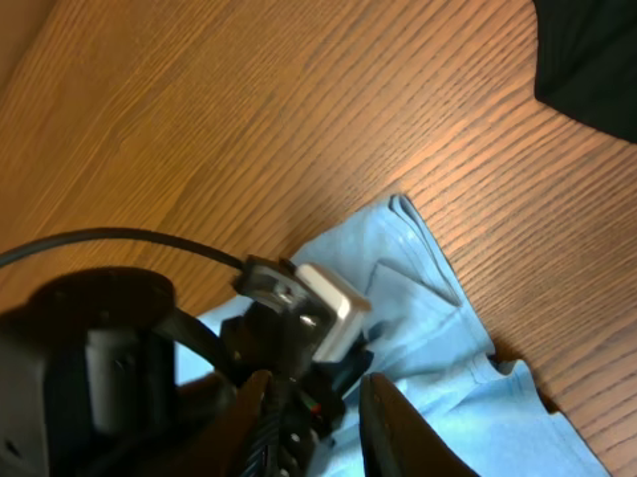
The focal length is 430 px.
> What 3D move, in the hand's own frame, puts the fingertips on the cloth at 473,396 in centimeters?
I'd say 10.8 centimeters to the right, 15.6 centimeters down and 15.6 centimeters forward.
